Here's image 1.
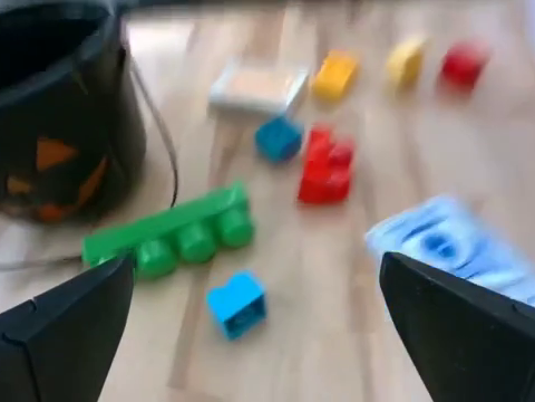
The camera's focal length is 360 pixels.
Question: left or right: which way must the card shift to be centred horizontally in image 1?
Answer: left

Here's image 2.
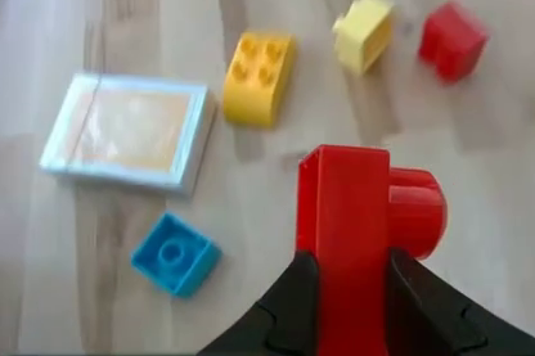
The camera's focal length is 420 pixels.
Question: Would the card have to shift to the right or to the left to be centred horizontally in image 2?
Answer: right

